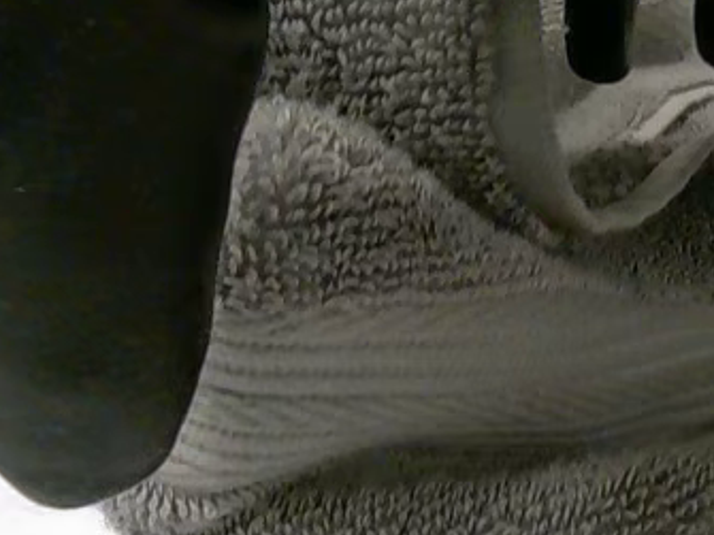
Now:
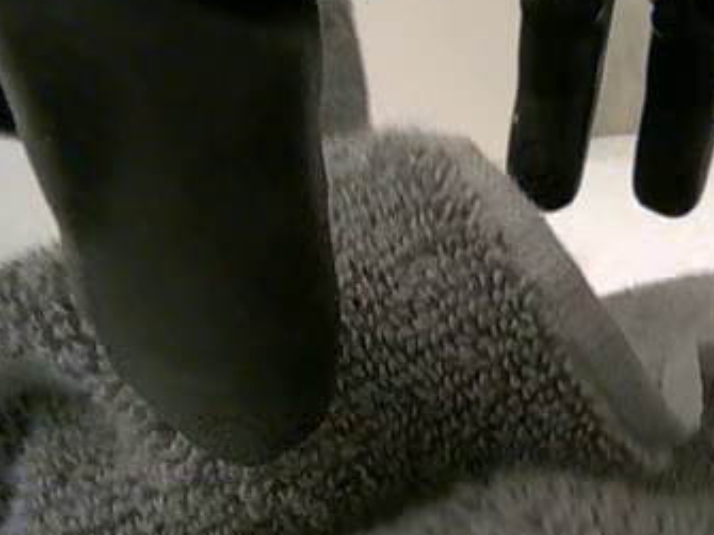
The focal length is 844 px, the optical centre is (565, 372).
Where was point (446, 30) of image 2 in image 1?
out of view
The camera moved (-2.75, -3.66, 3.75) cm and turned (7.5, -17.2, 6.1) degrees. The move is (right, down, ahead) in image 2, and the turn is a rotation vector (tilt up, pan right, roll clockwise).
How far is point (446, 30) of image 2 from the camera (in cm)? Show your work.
In image 1: out of view, so can't triangulate
Depth by eye ≈ 82.6 cm
